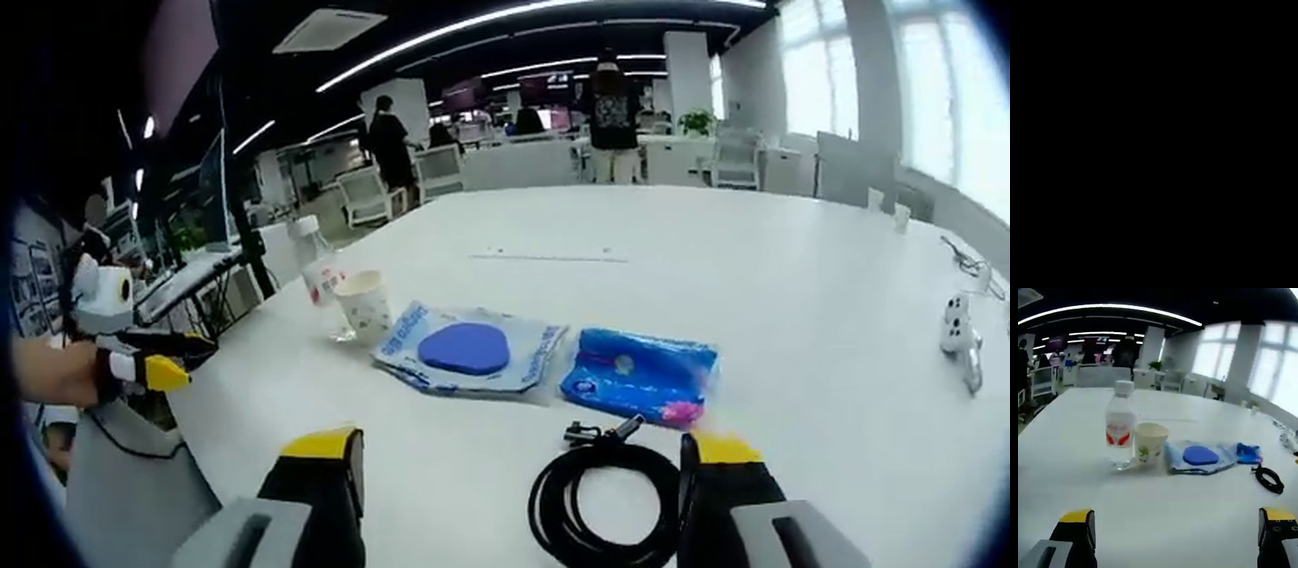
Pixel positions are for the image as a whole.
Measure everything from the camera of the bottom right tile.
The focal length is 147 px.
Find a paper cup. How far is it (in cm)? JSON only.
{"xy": [1149, 440], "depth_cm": 28.3}
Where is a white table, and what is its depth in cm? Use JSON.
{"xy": [1165, 499], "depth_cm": 25.9}
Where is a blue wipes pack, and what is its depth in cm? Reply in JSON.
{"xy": [1248, 453], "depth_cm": 45.5}
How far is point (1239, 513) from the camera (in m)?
0.256
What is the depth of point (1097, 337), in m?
2.204
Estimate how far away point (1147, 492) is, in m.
0.264
